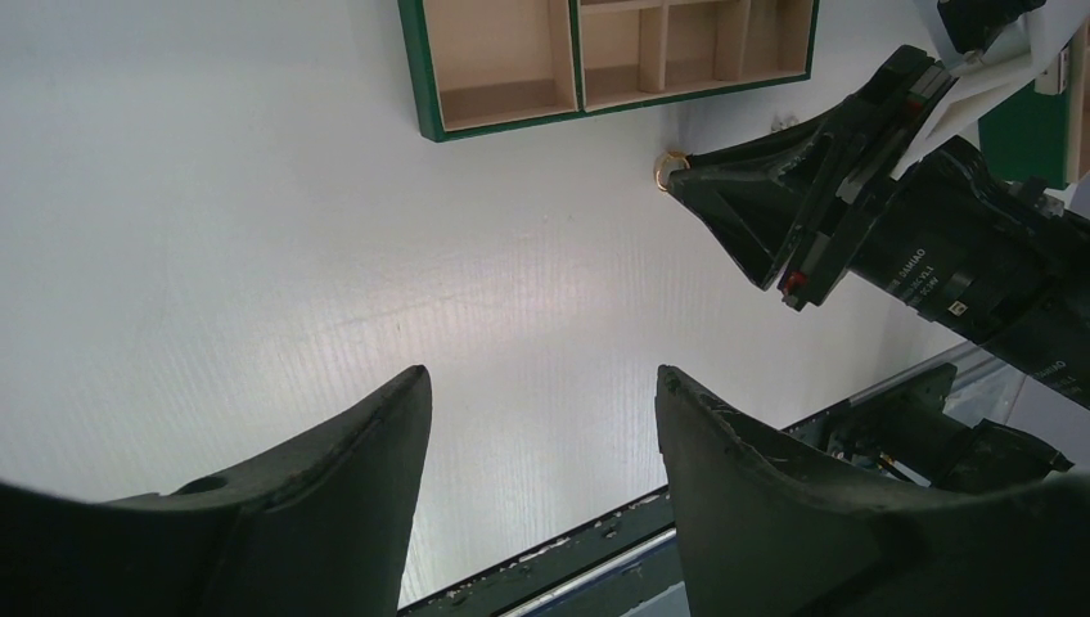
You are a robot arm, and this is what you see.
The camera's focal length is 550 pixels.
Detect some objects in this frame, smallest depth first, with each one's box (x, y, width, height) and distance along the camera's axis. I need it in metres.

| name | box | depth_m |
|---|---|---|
| green wooden compartment box | [398, 0, 420, 141] | 0.236 |
| green wooden compartment box | [978, 23, 112, 166] | 0.404 |

